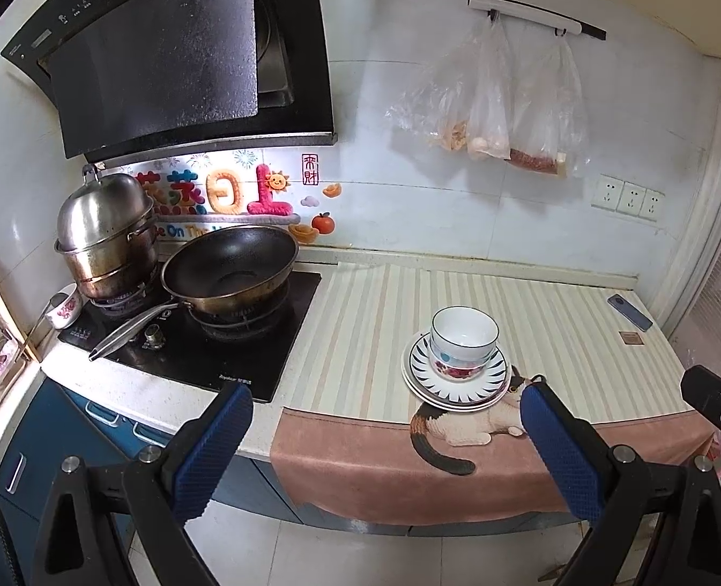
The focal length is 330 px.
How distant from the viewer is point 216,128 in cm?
64.0

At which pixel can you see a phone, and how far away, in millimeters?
(630, 313), 723 millimeters

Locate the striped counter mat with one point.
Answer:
(383, 320)

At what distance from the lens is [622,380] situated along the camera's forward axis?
0.552 meters

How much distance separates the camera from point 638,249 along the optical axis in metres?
0.745

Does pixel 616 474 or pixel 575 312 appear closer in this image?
pixel 616 474

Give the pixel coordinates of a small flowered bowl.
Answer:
[65,309]

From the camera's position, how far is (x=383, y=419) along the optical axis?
0.536 meters

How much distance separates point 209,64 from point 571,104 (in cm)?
71.3

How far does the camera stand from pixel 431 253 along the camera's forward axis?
878 mm

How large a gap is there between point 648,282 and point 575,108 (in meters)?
0.668

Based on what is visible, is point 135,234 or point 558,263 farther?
point 558,263

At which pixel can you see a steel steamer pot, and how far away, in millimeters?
(106, 234), 591 millimeters

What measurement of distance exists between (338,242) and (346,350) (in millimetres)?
348

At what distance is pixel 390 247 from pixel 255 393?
0.519 meters

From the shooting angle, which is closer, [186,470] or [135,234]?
[186,470]

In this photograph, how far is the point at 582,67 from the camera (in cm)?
49.3

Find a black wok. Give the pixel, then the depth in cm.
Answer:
[230, 269], 76.2 cm

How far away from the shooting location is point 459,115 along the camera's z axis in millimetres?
580

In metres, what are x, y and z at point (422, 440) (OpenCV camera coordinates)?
(0.099, 0.244, 0.499)

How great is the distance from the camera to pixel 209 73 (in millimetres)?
441

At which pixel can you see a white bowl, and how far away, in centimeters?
(464, 334), 56.1 centimeters

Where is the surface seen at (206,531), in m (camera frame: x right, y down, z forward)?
(-0.607, 0.901, 0.913)
